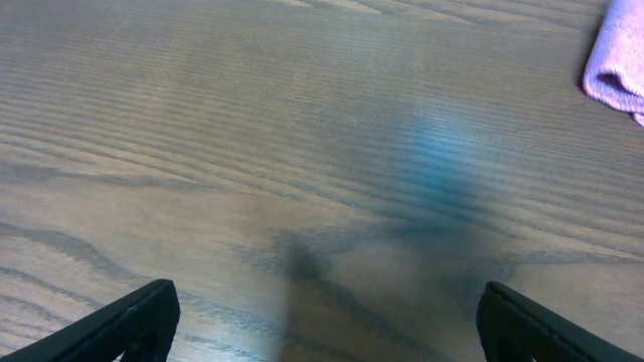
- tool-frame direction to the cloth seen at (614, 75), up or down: up
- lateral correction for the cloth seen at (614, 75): right
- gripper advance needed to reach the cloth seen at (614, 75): 6.5 in
